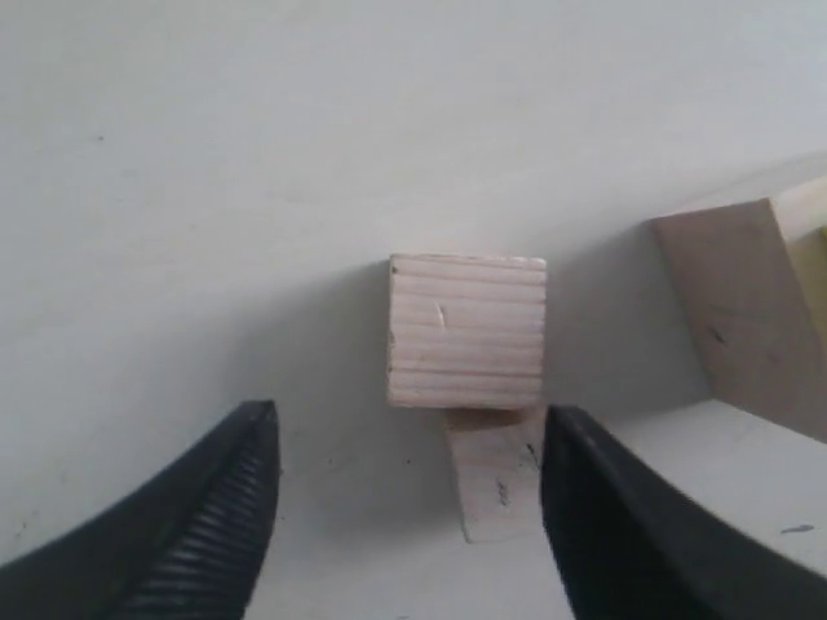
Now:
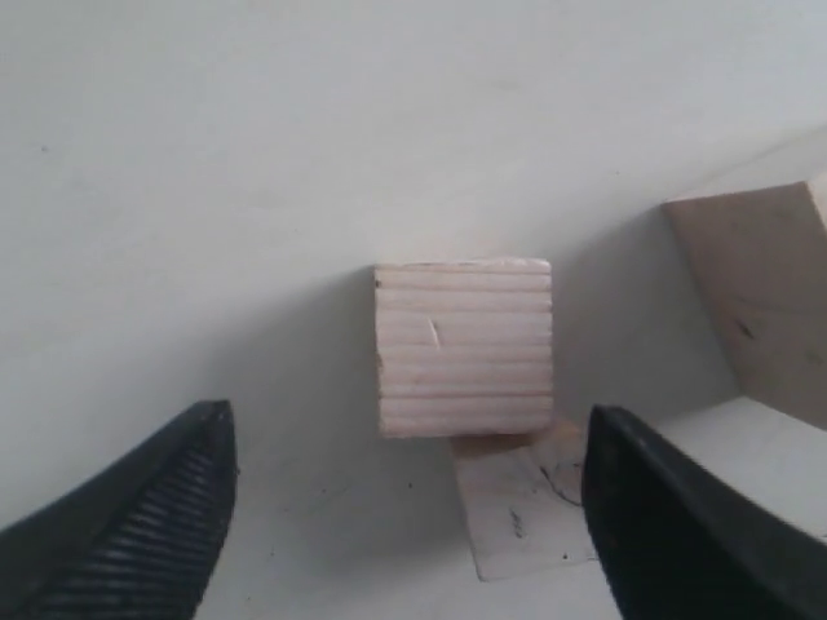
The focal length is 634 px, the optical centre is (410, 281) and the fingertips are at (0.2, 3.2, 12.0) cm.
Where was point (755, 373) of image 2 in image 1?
[725, 377]
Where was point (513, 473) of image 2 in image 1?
[502, 447]
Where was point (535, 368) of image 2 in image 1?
[528, 353]
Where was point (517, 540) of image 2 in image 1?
[502, 507]
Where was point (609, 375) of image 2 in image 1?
[595, 372]
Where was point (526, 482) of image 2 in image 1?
[513, 456]
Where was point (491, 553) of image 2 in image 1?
[478, 518]
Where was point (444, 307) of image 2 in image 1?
[451, 294]
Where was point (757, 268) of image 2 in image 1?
[728, 277]
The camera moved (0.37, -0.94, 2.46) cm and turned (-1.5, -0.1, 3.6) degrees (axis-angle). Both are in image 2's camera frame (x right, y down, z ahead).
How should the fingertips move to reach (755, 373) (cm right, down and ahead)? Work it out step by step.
Same point in image 1: (725, 377)
Lens distortion: small
Without the rotation = (725, 377) rotated by (1.5, 0.1, -3.6) degrees = (730, 340)
Disparity in y = 340 - 373 = -33 px
Pixels from centre = 340 - 281 = 59 px
Depth = (focal length * move down - pixels from centre * move ahead) / disparity = (634 * (-0.94) - 59 * 2.46) / (-33) = (-595.96 - 145.14) / (-33) = -741.1 / (-33) = 22.5 cm
Right of the camera = (x - centre x) * depth / focal length = (755 - 410) * 22.5 / 634 = 12.2 cm
Down from the camera = (y - centre y) * depth / focal length = (373 - 281) * 22.5 / 634 = 3.3 cm
Offset = (right, down, depth) - fingertips = (12.2, 3.3, 22.5) - (0.2, 3.2, 12.0) = (12.0, 0.1, 10.5) cm
Between the fingers? no
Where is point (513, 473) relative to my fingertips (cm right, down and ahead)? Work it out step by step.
Same point in image 1: (502, 447)
Lens distortion: small
Without the rotation = (502, 447) rotated by (1.5, 0.1, -3.6) degrees = (512, 423)
Disparity in y = 423 - 473 = -50 px
Pixels from centre = 423 - 281 = 142 px
Depth = (focal length * move down - pixels from centre * move ahead) / disparity = (634 * (-0.94) - 142 * 2.46) / (-50) = (-595.96 - 349.32) / (-50) = -945.28 / (-50) = 18.9 cm
Right of the camera = (x - centre x) * depth / focal length = (513 - 410) * 18.9 / 634 = 3.1 cm
Down from the camera = (y - centre y) * depth / focal length = (473 - 281) * 18.9 / 634 = 5.7 cm
Offset = (right, down, depth) - fingertips = (3.1, 5.7, 18.9) - (0.2, 3.2, 12.0) = (2.9, 2.5, 6.9) cm
Between the fingers? no
